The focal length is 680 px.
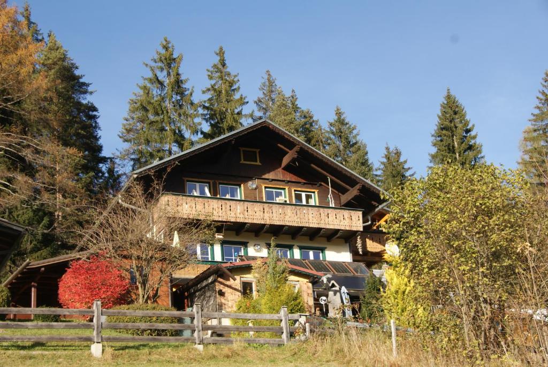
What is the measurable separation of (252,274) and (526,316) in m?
12.9

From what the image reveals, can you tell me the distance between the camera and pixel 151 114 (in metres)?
48.1

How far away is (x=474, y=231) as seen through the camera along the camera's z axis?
14.4 m

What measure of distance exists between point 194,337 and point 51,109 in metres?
27.8

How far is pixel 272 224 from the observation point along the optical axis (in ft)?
103

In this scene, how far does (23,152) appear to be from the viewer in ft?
101

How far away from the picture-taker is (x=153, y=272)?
82.9 ft

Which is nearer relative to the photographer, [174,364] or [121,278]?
[174,364]

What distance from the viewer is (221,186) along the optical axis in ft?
107

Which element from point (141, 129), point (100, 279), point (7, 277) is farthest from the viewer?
point (141, 129)

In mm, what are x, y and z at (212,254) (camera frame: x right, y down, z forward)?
(-2743, 3186, 30312)

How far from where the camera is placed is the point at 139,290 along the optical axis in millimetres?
23469

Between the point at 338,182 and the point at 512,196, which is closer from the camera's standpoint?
the point at 512,196

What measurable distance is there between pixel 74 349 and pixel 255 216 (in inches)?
620

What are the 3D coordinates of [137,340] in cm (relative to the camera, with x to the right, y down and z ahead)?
(-314, 361, 1561)

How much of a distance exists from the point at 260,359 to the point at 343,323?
9.79ft

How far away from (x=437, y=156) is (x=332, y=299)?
24000 mm

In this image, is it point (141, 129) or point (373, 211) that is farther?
point (141, 129)

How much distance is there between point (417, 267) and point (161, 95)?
36203 millimetres

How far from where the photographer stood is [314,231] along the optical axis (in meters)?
32.7

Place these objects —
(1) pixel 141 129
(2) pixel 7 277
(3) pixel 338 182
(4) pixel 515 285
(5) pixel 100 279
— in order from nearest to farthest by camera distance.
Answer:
(4) pixel 515 285 < (5) pixel 100 279 < (2) pixel 7 277 < (3) pixel 338 182 < (1) pixel 141 129

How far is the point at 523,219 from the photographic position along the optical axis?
14.5 meters

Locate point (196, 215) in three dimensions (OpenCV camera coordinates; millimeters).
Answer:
(-3357, 1385, 29203)
